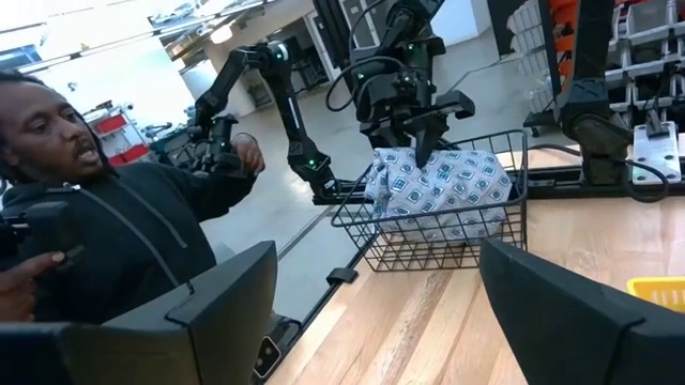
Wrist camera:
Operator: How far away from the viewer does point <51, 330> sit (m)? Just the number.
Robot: 0.035
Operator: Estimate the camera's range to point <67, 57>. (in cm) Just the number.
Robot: 420.8
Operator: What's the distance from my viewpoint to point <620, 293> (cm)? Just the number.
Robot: 6.9
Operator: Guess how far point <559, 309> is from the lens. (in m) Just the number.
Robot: 0.072
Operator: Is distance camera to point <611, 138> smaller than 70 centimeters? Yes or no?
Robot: yes
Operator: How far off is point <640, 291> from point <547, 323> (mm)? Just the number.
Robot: 365
